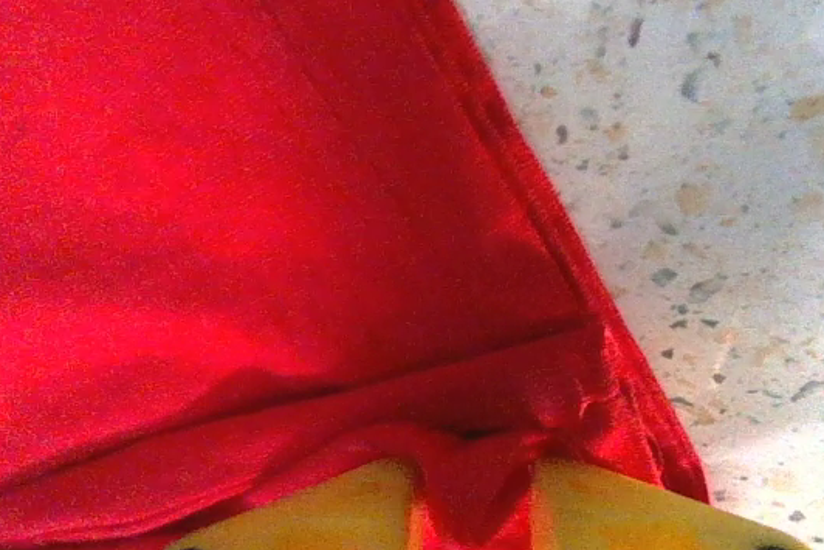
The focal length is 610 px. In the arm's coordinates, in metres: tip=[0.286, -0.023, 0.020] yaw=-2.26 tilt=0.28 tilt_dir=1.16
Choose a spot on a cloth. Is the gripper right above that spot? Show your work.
Cloth: at (278, 257)
Going straight down, the gripper lands at: (477, 485)
Error right in the picture ≈ -0.030 m
Error up in the picture ≈ 0.035 m
Picture right, in the arm's axes = (cos(yaw), sin(yaw)) = (cos(-2.26), sin(-2.26)) = (-0.636, -0.772)
Picture up, in the arm's axes = (-sin(yaw), cos(yaw)) = (0.772, -0.636)
Move = error right · picture right + error up · picture up = -0.030 · (-0.636, -0.772) + 0.035 · (0.772, -0.636) = (0.046, 0.001) m
Target = tip + move = (0.286, -0.023) + (0.046, 0.001) = (0.332, -0.022) m
Length of the move = √(0.046² + 0.001²) = 0.046 m
Lined up (within 0.02 m)? 0.046 ≥ 0.02, so no
